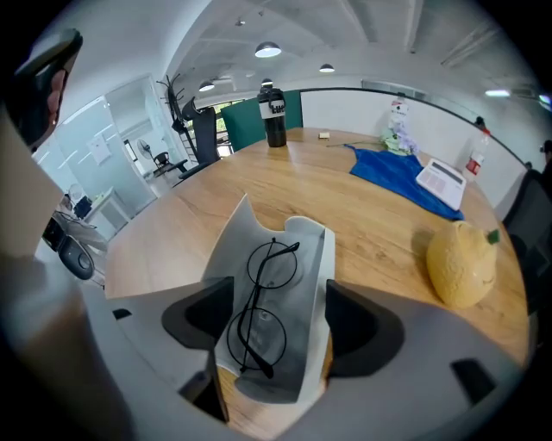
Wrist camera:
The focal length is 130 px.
What's the distance between the wooden table seen at (216, 206) and the black tumbler seen at (273, 108) (inches)? -> 13.4 inches
Tell me the distance between the camera and the spot at pixel (299, 179). In inches, please. -> 10.1 inches
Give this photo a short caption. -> Gripper reaching for glasses on an office table
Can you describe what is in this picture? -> A gripper is positioned over a pair of glasses in an open grey case on a wooden table, with a black tumbler, a blue cloth, a calculator and a yellow fruit-shaped object also on the table in an office.
How far is the spot at pixel (307, 122) from the spot at pixel (326, 195) (inches)? -> 26.0 inches
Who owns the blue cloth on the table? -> I can't tell who owns it from the photo.
